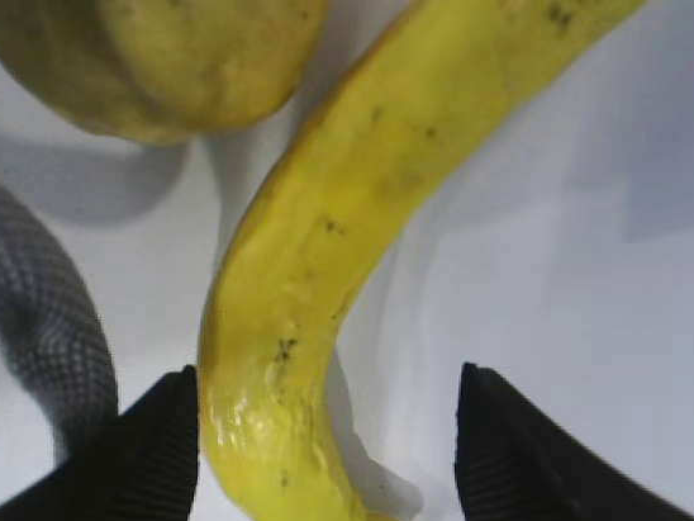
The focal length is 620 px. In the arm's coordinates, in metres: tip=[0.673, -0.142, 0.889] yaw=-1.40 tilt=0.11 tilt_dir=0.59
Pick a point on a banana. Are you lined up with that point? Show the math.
Banana: at (304, 344)
Spot straight below the gripper: (328, 341)
Gap right in the image ~ -0.006 m
Gap up in the image ~ -0.001 m
Image right, in the arm's axes = (cos(yaw), sin(yaw)) = (cos(-1.40), sin(-1.40)) = (0.170, -0.985)
Image up, in the arm's axes = (-sin(yaw), cos(yaw)) = (0.985, 0.170)
Move = gap right * image right + gap up * image up = -0.006 * (0.170, -0.985) + (-0.001) * (0.985, 0.170) = (-0.002, 0.006) m
Target = tip + move = (0.673, -0.142) + (-0.002, 0.006) = (0.671, -0.136) m
Length of the move = sqrt((-0.002)**2 + 0.006**2) = 0.006 m
Lined up (within 0.02 m)? 0.006 < 0.02, so yes
